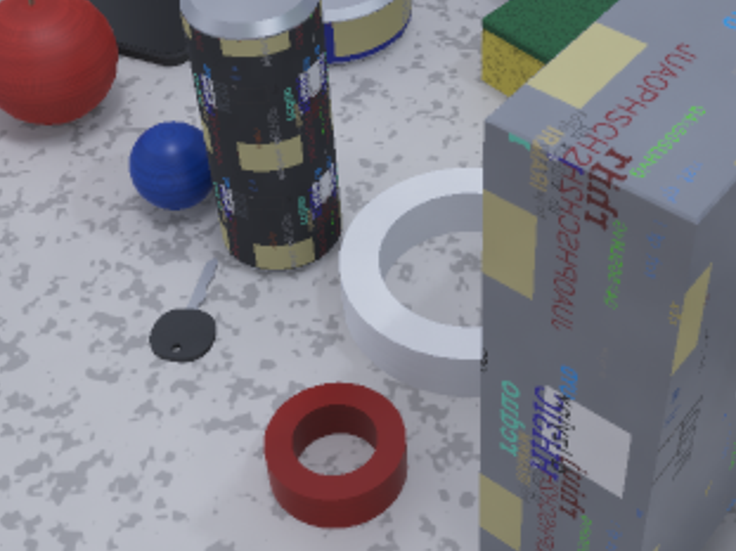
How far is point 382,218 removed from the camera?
576mm

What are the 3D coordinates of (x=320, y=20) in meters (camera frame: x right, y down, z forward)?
(-0.018, -0.097, 0.513)

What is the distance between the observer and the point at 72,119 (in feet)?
2.130

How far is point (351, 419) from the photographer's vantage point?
523 millimetres

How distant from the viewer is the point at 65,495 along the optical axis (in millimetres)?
519

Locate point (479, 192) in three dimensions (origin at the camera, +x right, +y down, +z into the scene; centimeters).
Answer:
(4.8, -3.6, 58.3)

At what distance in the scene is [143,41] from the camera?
2.273ft

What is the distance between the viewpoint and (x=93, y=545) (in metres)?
0.504

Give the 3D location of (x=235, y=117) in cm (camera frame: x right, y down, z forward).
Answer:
(-5.1, -6.1, 52.2)

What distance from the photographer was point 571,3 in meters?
0.646

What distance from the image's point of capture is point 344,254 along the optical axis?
563mm

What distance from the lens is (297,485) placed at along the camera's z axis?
1.619 ft
